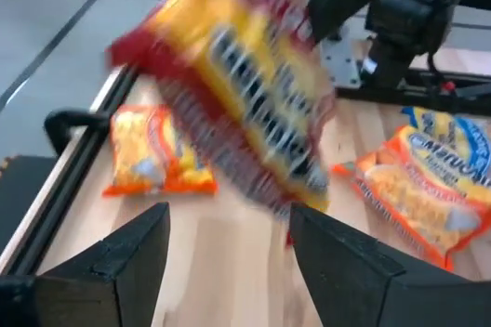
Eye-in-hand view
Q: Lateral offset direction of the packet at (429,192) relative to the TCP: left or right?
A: Right, that's it.
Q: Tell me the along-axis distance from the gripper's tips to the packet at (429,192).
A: That'd be 173 mm.
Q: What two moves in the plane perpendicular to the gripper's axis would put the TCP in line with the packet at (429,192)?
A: Shift 213 mm to the right and 74 mm down.
